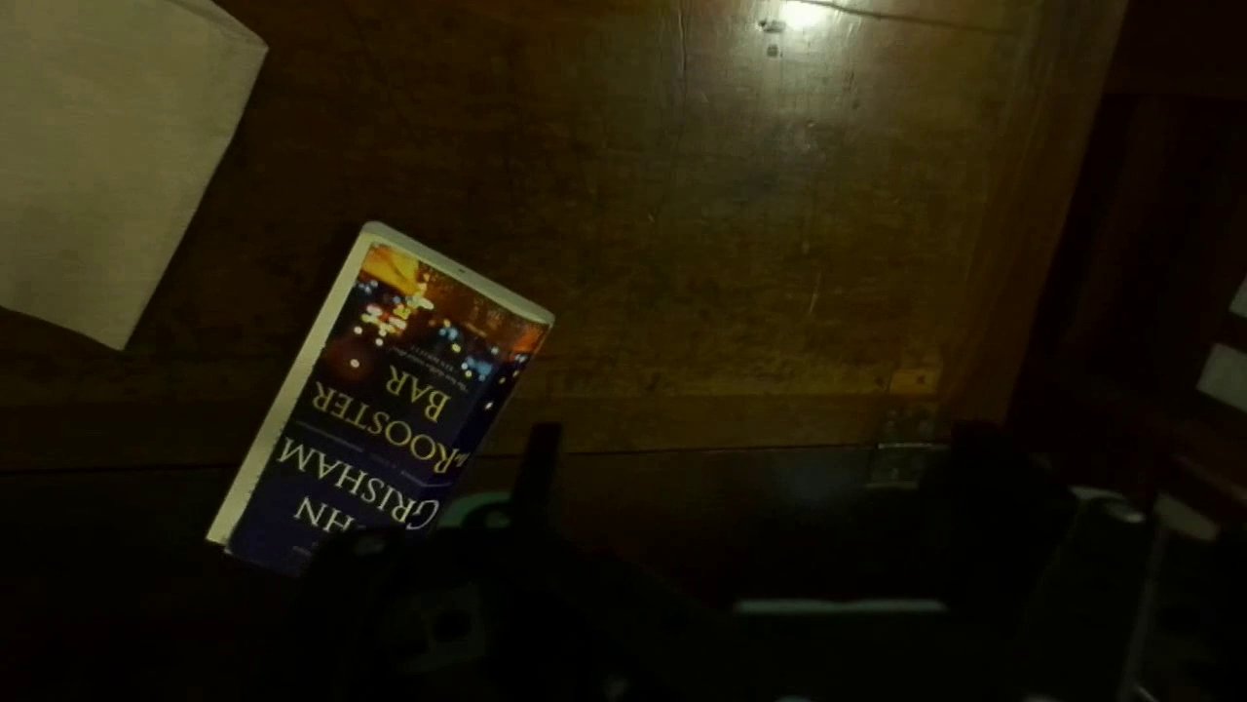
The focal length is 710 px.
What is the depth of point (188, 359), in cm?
37.2
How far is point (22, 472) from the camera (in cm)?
37.6
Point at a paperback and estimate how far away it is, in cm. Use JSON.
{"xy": [380, 400], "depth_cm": 37.0}
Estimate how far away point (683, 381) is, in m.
0.435
